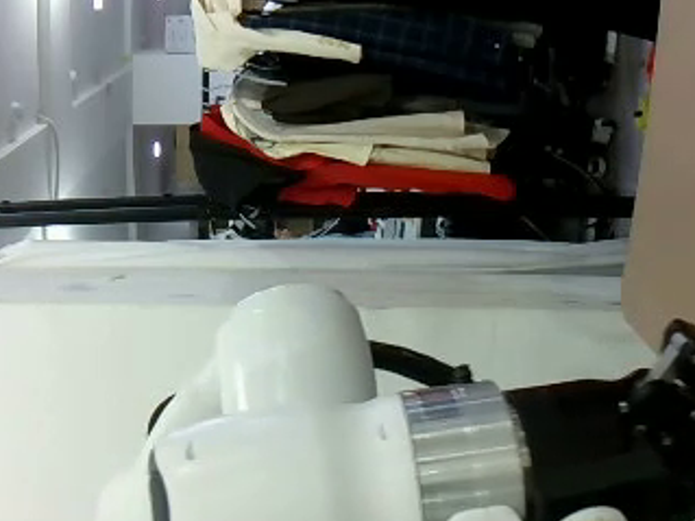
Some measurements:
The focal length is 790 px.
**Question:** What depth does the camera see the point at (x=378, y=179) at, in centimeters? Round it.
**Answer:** Approx. 207 cm.

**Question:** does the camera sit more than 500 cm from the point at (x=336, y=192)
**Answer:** No.

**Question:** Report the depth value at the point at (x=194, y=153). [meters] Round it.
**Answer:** Approx. 2.12 m.

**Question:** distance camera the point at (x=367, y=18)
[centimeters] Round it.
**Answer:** Approx. 181 cm.

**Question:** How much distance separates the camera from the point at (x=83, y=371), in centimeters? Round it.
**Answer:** Approx. 198 cm.

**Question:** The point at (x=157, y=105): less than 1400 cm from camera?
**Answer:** Yes.

